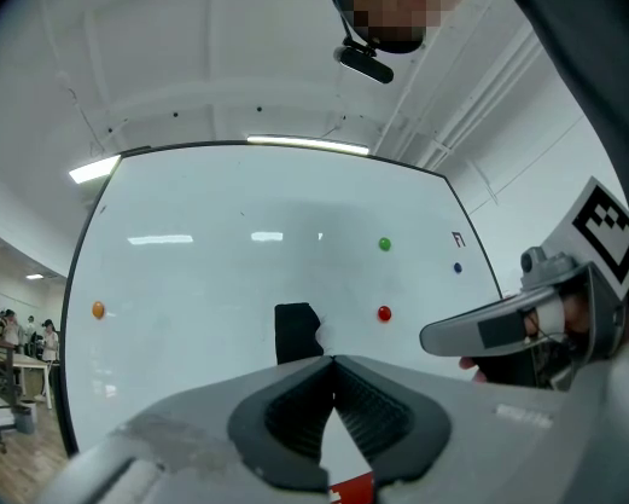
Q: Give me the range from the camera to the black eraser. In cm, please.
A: approx. 27.2 cm
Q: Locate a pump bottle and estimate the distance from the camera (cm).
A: This image doesn't seem to have a pump bottle in it.
